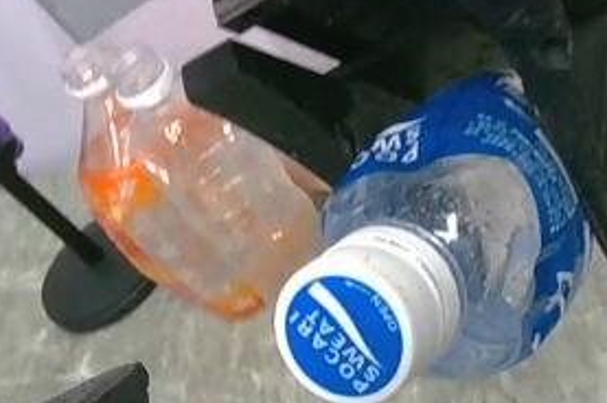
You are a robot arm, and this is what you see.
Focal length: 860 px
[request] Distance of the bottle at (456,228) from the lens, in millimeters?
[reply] About 187 mm from the camera.
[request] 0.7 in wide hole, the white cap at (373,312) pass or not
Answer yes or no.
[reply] no
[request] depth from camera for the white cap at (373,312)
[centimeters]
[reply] I'd say 16 cm.
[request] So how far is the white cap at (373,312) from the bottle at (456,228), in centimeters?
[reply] It's about 4 cm.
